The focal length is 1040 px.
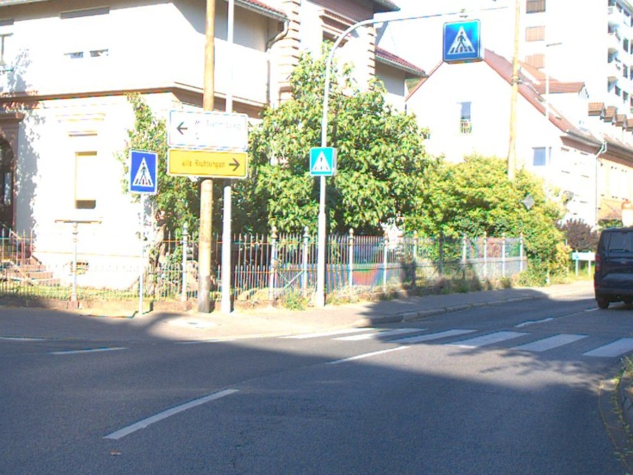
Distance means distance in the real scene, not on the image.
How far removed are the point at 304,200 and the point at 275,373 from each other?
42.5 feet

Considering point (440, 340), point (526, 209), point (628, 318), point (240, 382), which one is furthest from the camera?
point (526, 209)

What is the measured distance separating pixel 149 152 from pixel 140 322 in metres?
4.25

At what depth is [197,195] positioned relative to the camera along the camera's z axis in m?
22.7

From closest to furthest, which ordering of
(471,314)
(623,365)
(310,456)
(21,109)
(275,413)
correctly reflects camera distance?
1. (310,456)
2. (275,413)
3. (623,365)
4. (471,314)
5. (21,109)

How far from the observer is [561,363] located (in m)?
14.2

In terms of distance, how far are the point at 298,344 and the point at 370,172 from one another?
11.2 m

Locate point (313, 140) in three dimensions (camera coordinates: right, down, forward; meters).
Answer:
(-0.07, -2.38, 26.88)

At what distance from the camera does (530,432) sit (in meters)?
8.72

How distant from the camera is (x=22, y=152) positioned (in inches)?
1073

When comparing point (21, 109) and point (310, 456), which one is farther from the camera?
point (21, 109)

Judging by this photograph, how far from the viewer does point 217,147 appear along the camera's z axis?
20.6 metres

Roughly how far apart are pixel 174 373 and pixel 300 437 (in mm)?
4094

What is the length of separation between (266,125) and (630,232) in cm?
928

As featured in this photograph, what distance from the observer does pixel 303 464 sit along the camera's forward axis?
7286 millimetres

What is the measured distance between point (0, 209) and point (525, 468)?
2348cm

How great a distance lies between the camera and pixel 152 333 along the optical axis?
59.7ft

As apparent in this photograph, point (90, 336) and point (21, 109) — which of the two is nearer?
point (90, 336)

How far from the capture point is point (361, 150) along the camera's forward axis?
2708 centimetres

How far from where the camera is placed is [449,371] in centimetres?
1282

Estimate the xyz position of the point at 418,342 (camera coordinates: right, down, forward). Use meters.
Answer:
(1.60, 1.58, 16.75)

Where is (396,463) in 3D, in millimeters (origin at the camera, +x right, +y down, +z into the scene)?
(552, 1496, 7384)

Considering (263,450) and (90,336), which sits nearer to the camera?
(263,450)
